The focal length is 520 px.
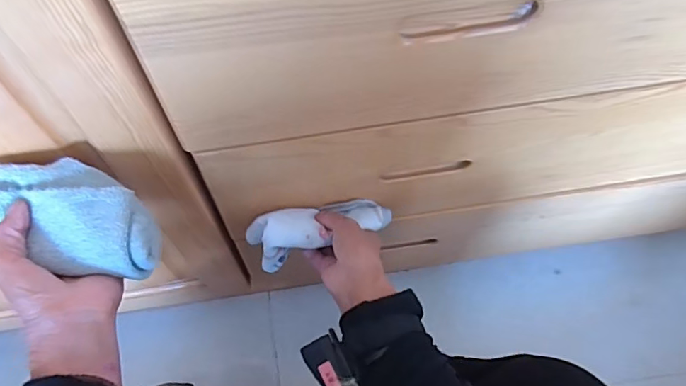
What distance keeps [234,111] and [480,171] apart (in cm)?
27.9

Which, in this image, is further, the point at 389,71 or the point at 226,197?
the point at 226,197

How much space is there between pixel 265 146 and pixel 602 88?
28.7 centimetres

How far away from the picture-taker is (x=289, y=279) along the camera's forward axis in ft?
2.610

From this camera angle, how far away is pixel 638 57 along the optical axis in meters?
0.426

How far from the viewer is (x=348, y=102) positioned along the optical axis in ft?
1.376

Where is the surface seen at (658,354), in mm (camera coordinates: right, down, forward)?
(513, 265, 861)

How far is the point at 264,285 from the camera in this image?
79.2 cm

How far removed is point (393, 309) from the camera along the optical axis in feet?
1.403

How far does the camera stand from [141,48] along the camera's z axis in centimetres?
32.4

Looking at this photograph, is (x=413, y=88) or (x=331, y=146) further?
(x=331, y=146)

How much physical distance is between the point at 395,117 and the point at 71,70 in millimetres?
244

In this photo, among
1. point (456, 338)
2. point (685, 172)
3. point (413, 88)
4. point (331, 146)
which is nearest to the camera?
point (413, 88)

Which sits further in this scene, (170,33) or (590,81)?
(590,81)

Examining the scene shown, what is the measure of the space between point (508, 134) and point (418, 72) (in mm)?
147

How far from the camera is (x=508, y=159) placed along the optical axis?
0.537 meters

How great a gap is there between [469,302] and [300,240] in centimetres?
46.9

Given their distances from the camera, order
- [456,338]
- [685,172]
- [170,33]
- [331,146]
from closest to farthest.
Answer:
[170,33], [331,146], [685,172], [456,338]

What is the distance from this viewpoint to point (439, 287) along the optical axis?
2.887ft

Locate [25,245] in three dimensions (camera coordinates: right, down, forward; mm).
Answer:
(-231, 38, 364)

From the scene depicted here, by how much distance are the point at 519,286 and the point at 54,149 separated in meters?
0.741

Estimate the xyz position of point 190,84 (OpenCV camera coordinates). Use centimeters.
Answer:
(-10.7, -7.5, 36.1)

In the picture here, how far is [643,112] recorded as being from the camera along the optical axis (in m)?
0.505
